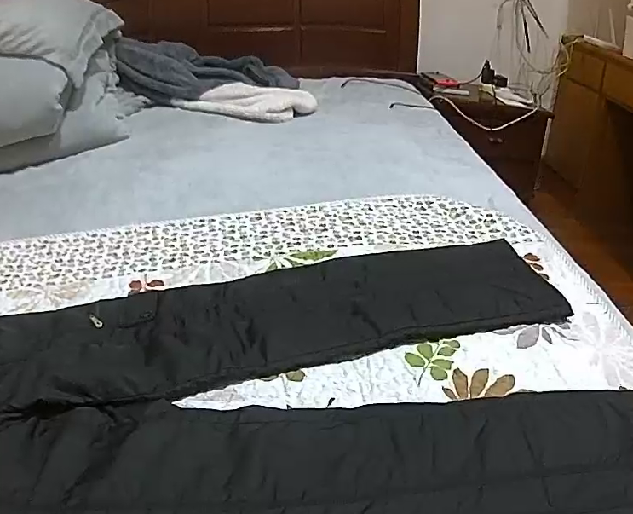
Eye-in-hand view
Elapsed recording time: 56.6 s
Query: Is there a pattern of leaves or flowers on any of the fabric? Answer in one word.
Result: Yes
Query: Estimate the true distance between point [413, 221] and the blanket at [230, 86]. Measure in cm.
Result: 86 cm
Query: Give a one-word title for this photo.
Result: Bedroom
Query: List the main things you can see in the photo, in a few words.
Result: bed, pillows, black pants, floral quilt, nightstand, cables
Query: Now find how far point [490, 113] is from point [65, 426]. Measure in cm.
Result: 188 cm
Query: Distance from point [612, 298] to point [117, 366] in cm?
Result: 168 cm
Query: what depth is the blanket at [230, 86] at
Measure in cm.
Result: 152 cm
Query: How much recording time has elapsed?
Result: The elapsed recording time is 56.6 seconds.
